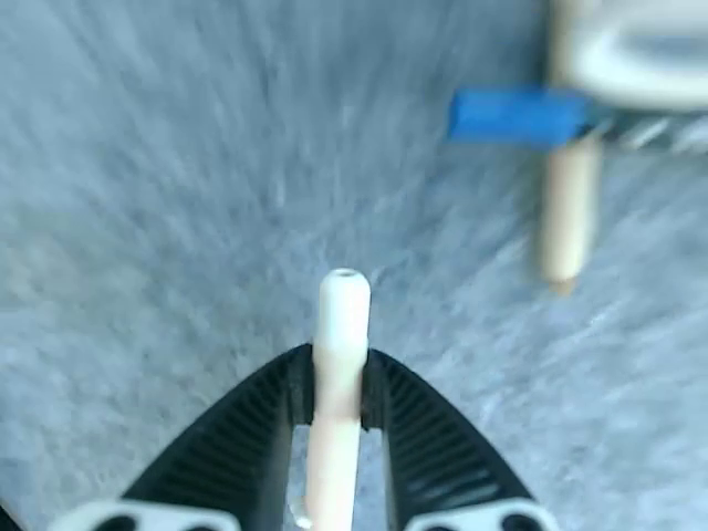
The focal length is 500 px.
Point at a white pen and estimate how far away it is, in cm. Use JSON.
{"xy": [341, 320], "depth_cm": 11.7}
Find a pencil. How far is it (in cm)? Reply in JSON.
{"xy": [571, 210], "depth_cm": 12.5}
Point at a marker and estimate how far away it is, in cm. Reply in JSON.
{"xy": [516, 115], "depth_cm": 11.0}
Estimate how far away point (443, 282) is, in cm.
13.8
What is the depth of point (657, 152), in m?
0.128
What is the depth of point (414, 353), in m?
0.144
